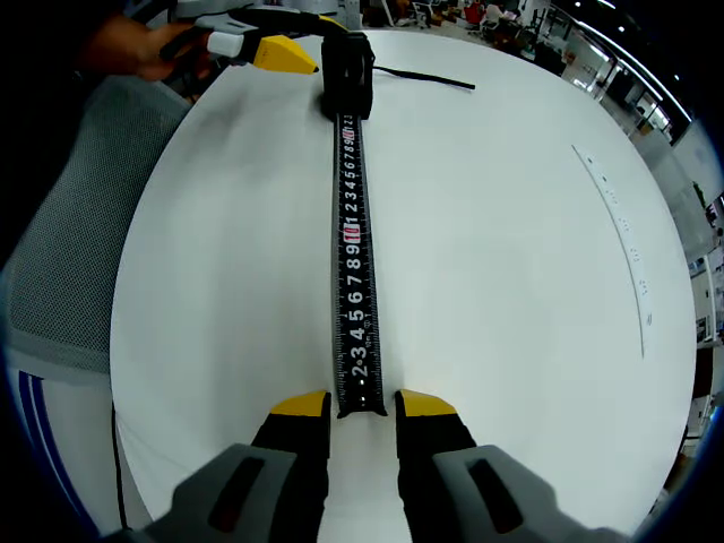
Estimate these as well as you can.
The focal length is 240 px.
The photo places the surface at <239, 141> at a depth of 7.7 inches.
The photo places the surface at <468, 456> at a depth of 1.9 inches.
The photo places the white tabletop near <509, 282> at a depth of 5.7 inches.
